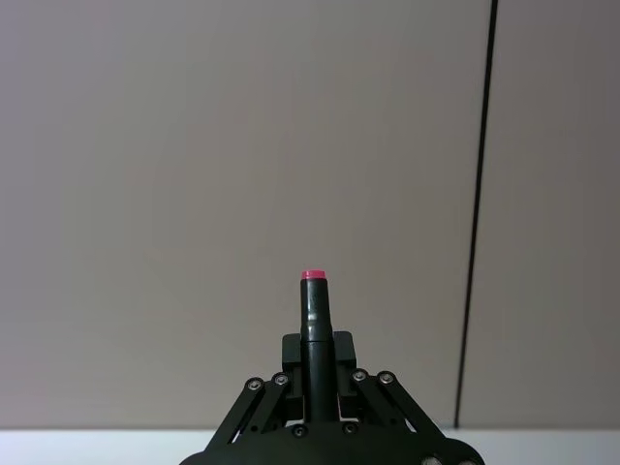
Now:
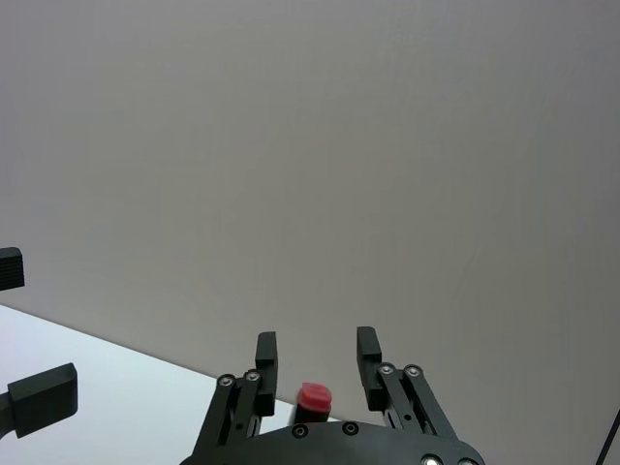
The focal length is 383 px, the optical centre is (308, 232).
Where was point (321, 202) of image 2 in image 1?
[135, 258]
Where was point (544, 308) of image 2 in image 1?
[373, 294]
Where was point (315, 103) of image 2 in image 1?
[80, 166]
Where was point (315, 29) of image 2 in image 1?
[40, 91]
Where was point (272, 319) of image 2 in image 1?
[145, 368]
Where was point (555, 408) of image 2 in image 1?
[413, 369]
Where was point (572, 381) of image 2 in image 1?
[417, 345]
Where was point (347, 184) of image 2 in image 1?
[150, 235]
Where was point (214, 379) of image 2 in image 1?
[117, 434]
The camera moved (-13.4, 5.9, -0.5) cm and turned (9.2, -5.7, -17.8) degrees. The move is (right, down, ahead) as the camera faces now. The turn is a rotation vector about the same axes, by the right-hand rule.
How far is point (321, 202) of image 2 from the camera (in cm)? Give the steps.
In image 1: (135, 258)
Lens distortion: small
Corrected for the turn = (135, 258) rotated by (-9.2, 5.7, 17.8) degrees = (168, 270)
Shift in x = 168 - 321 = -153 px
Pixels from centre = 168 - 308 = -140 px
Depth = (focal length × move right - pixels from centre × move ahead) / shift = (383 × (-13.4) - (-140) × (-0.5)) / (-153) = (-5132.2 - 70) / (-153) = -5202.2 / (-153) = 34.0 cm
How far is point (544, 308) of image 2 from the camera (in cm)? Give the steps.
In image 1: (373, 294)
Lens distortion: small
Corrected for the turn = (373, 294) rotated by (-9.2, 5.7, 17.8) degrees = (383, 385)
Shift in x = 383 - 544 = -161 px
Pixels from centre = 383 - 308 = 75 px
Depth = (focal length × move right - pixels from centre × move ahead) / shift = (383 × (-13.4) - 75 × (-0.5)) / (-161) = (-5132.2 - (-37.5)) / (-161) = -5094.7 / (-161) = 31.6 cm
